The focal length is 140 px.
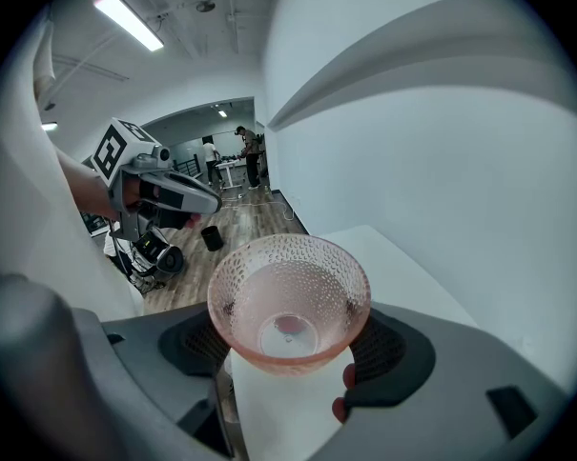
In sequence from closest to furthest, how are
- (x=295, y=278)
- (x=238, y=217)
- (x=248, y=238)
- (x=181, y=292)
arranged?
(x=295, y=278) < (x=181, y=292) < (x=248, y=238) < (x=238, y=217)

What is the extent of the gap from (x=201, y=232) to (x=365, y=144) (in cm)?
189.6

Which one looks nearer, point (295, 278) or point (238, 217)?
point (295, 278)

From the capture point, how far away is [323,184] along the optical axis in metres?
1.110

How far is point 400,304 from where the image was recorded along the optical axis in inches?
11.70

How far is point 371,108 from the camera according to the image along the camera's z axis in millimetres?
468

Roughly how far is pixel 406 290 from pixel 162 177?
22.73 inches

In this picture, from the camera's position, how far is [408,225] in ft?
1.469

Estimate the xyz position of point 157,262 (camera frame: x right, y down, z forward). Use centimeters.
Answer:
(-130.3, 31.8, 114.6)

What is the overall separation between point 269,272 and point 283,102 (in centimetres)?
165.7

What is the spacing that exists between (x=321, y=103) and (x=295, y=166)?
99.8cm

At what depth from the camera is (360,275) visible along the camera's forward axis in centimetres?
7.0

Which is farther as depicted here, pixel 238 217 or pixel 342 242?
pixel 238 217

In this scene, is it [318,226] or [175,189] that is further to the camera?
[318,226]

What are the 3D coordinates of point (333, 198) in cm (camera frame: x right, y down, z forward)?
(32.4, -23.2, 101.0)

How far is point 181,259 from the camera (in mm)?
1507

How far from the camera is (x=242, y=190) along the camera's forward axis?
3.844m

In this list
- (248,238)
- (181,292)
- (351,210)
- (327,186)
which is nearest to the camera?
(351,210)

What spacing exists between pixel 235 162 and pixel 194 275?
11.151 feet

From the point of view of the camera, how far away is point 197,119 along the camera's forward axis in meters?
3.681

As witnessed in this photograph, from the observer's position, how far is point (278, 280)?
0.318ft

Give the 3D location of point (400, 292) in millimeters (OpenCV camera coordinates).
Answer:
(309, 174, 325)

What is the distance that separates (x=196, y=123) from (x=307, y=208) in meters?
5.119
